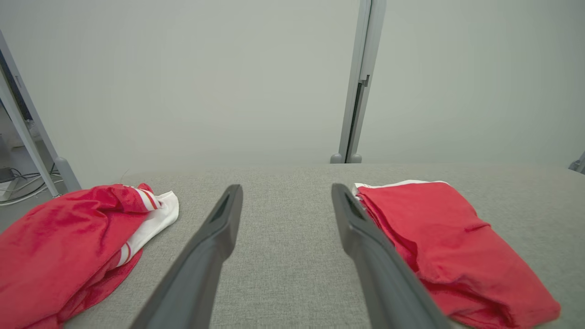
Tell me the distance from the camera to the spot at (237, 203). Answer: 9.4 cm.
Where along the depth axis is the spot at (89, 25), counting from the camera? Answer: 55.9 cm.
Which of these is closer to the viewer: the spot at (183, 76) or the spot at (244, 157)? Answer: The spot at (183, 76).
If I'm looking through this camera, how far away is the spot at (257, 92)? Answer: 68.3 cm.
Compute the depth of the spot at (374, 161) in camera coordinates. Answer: 83.6 cm.
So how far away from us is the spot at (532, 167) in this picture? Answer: 49.8 cm.
